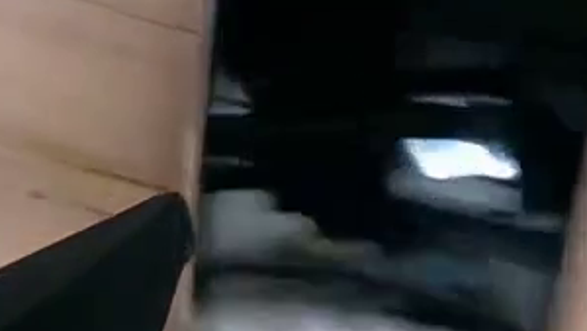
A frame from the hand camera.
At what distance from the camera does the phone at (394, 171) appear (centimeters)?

I'd say 12.2 cm.

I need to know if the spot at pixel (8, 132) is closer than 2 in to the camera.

no

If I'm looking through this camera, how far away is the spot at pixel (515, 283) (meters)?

Close to 0.133 m.

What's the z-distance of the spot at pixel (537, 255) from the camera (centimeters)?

About 13.1 cm.

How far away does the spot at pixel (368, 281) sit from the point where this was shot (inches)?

Estimated at 5.2 in.

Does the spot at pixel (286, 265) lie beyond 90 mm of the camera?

yes

